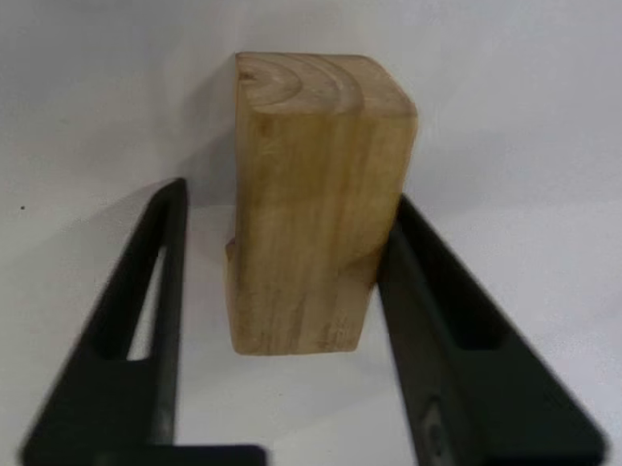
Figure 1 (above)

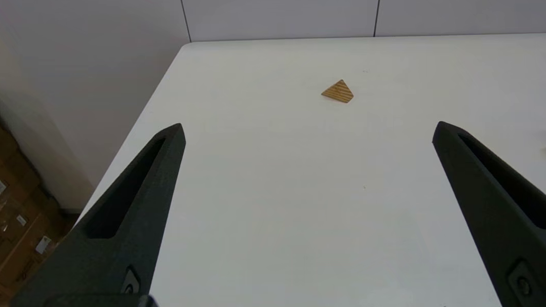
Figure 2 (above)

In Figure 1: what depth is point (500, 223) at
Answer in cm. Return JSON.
{"answer_cm": 14.9}
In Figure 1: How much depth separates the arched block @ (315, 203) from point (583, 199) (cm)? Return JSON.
{"answer_cm": 6.1}
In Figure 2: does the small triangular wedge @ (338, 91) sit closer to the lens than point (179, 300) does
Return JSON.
{"answer": false}
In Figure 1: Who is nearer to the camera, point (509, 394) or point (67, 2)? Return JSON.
{"answer": "point (509, 394)"}
